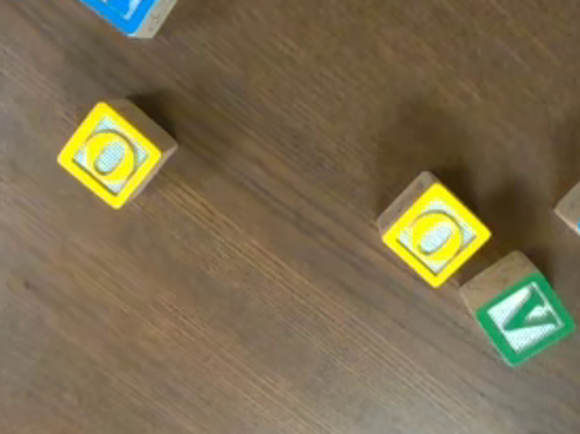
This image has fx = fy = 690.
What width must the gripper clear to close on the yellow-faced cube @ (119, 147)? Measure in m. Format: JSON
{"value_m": 0.033}
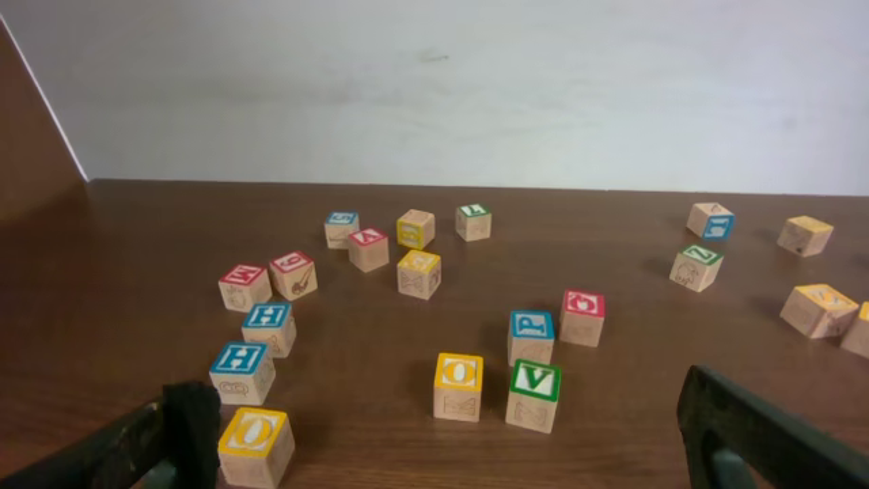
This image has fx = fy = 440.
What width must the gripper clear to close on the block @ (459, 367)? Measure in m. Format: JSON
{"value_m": 0.029}
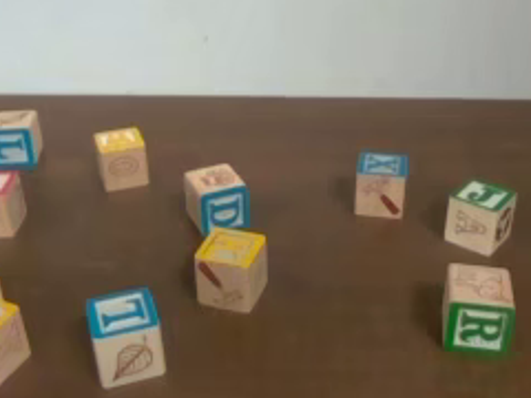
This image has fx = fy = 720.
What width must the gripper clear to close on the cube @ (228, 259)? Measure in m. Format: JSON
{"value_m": 0.037}
